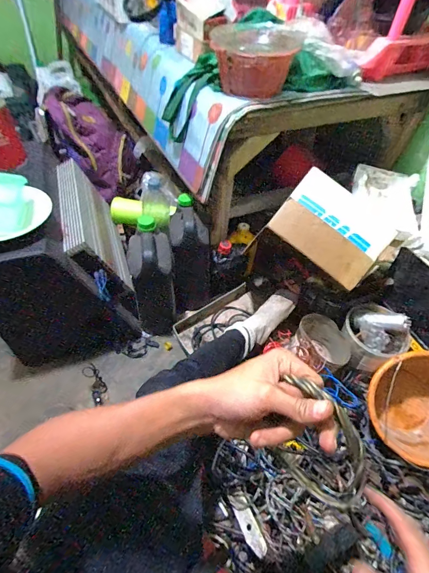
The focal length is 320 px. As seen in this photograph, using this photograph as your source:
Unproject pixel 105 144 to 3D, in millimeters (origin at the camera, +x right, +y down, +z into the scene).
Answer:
(-376, -490, 1098)

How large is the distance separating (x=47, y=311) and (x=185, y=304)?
0.389 meters

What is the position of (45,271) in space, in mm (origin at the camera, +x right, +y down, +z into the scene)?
(-399, -36, 748)

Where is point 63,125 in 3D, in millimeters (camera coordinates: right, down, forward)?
(-471, -503, 992)

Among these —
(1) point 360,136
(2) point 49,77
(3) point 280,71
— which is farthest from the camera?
(2) point 49,77

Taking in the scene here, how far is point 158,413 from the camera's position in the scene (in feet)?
1.025

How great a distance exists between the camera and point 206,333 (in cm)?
99.8

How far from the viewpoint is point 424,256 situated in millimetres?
897

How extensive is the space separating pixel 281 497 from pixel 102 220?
0.847 m

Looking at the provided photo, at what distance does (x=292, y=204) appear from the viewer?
783 millimetres

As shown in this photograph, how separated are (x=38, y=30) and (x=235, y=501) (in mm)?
2240

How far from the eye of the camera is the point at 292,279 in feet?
3.223

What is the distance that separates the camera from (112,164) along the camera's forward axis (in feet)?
3.735

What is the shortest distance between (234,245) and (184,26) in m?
0.624

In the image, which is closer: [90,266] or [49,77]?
[90,266]

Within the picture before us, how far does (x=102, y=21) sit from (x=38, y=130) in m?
0.536

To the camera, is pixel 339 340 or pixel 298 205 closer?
pixel 298 205

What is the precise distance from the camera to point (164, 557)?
450mm

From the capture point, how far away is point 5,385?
898 millimetres

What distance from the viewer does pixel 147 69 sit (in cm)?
98.1

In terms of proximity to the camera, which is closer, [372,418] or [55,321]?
[372,418]

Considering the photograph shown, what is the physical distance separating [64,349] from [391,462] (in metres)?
0.880

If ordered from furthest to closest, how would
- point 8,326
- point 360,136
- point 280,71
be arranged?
point 360,136 > point 8,326 > point 280,71
